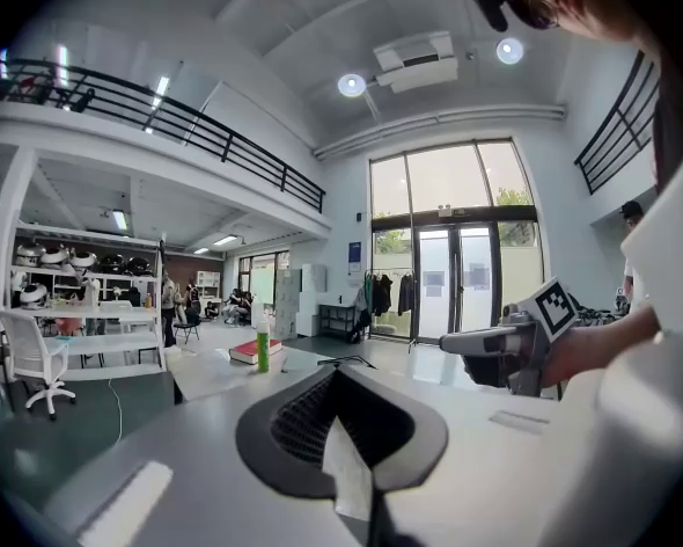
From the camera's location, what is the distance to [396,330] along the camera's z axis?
3640 mm

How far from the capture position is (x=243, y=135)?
8.211ft

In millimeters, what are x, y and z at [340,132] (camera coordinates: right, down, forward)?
(18, -3975, 4162)

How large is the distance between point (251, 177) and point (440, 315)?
4.252 metres

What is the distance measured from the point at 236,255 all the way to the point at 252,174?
12.841ft

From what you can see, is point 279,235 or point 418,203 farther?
point 279,235

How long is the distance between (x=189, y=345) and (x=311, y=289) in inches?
117.50

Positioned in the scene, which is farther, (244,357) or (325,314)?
(325,314)

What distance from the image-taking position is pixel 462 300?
3.015 meters

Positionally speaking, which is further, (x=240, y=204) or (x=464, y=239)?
(x=464, y=239)

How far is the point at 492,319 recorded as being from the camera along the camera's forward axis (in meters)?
2.676

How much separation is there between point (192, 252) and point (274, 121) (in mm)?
5155

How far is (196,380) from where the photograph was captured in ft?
1.626

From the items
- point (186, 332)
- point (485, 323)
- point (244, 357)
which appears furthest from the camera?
point (186, 332)

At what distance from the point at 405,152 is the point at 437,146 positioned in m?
0.776

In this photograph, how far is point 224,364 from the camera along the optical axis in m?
0.690

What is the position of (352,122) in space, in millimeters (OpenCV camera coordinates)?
(344, -4226, 3998)

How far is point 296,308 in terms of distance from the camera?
4.026 m

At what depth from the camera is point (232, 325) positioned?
490.2cm

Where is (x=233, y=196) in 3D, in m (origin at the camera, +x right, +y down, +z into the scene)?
(-1.608, -1.169, 2.229)

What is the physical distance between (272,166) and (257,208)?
1.117m

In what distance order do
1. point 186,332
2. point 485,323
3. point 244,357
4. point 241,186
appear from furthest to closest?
point 186,332, point 485,323, point 241,186, point 244,357

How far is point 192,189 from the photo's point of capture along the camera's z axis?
5.733 feet
